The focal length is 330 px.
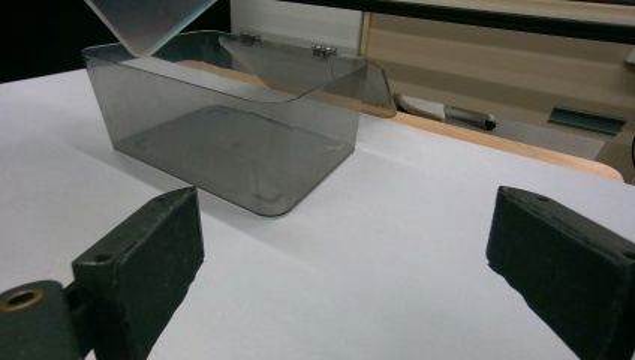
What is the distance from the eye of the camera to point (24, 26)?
89.6 cm

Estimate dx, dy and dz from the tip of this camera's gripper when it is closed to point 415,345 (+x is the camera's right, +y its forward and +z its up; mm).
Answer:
(47, 70, -87)

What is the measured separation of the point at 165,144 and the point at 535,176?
37.3 cm

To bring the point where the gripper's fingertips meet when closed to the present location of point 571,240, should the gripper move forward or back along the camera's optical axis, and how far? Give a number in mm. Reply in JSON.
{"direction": "back", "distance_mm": 44}

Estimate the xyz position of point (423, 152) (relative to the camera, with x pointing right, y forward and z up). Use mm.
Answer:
(123, 376, 31)

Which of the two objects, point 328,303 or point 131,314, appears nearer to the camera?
point 131,314

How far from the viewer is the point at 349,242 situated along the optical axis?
0.817 ft

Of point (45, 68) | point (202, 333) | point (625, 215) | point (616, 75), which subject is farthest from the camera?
point (616, 75)

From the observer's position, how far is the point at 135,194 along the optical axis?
0.282 m

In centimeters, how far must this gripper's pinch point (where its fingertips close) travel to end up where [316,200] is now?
17.8

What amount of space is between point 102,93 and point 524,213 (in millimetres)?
347

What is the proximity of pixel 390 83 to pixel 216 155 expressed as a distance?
4.477ft

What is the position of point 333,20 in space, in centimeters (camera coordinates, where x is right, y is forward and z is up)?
(7.2, 144.0, 70.6)

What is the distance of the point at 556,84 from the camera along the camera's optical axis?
1.168 metres

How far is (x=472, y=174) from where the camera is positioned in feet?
1.123

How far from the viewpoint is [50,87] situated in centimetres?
48.4

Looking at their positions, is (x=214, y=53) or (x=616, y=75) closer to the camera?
(x=214, y=53)

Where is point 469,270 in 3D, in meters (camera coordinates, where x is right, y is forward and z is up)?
(0.109, 0.231, -0.065)

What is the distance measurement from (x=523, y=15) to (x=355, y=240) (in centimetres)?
97.2

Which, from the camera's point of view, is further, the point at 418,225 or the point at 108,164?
the point at 108,164

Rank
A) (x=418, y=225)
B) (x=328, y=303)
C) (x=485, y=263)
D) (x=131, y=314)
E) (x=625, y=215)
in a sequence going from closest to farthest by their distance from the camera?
(x=131, y=314) → (x=328, y=303) → (x=485, y=263) → (x=418, y=225) → (x=625, y=215)

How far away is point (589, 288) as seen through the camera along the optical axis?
65 mm

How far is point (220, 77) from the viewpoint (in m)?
0.445

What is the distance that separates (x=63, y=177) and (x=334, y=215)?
25.1cm

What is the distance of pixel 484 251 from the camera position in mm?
248

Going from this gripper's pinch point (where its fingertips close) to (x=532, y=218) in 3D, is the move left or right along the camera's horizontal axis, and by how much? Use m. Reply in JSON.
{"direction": "right", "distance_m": 0.044}

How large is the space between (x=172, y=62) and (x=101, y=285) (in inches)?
14.91
